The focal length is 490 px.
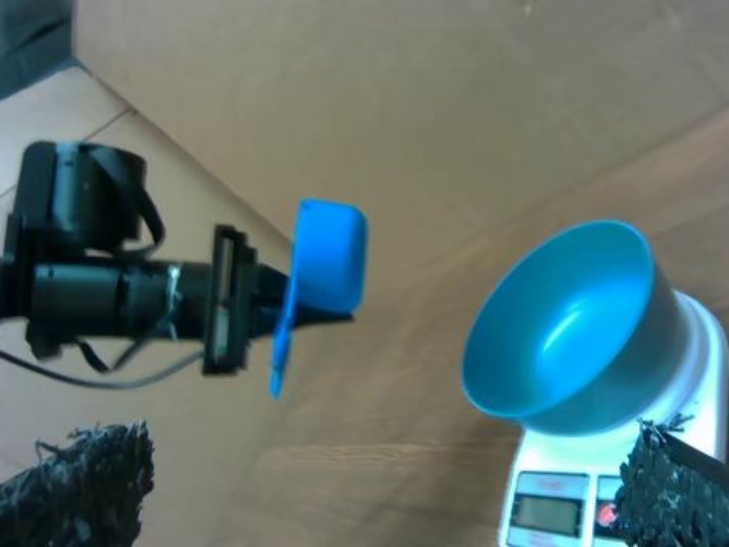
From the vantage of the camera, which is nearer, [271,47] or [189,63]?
[271,47]

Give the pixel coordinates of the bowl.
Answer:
[565,325]

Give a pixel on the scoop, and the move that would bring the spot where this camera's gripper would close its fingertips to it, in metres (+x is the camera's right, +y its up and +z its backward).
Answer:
(325, 263), offset (-0.031, 0.041, -0.241)

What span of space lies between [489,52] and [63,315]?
51.0 cm

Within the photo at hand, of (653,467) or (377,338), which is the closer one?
(653,467)

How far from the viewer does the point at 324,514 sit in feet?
2.087

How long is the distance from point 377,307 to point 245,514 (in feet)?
1.425

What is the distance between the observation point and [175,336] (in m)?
0.327

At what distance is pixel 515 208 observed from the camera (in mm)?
727

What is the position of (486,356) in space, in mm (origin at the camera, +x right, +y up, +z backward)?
(103, -69, -408)

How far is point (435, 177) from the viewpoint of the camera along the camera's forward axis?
0.751 metres

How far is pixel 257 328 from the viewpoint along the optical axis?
326 millimetres

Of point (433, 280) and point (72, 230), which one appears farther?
point (433, 280)

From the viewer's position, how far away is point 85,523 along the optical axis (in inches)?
3.17

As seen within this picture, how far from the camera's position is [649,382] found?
28.7 cm

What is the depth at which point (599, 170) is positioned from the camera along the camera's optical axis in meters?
0.615

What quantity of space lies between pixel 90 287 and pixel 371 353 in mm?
583

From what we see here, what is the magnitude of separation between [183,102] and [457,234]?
1.762 ft

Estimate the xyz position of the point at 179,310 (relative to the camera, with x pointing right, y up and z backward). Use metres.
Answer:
(-0.117, -0.024, -0.322)
